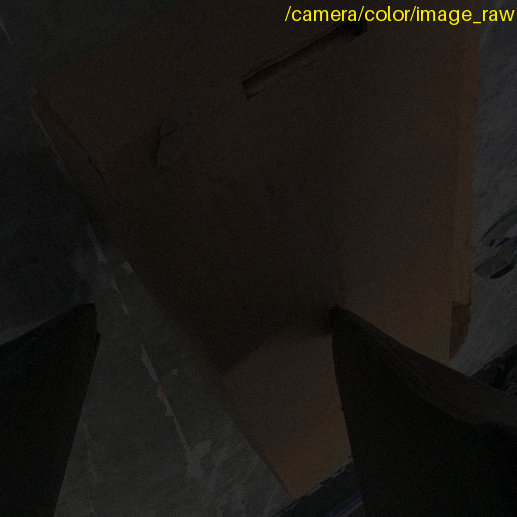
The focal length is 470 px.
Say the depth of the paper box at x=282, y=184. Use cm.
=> roughly 10.7 cm
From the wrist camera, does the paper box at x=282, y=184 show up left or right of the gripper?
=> right
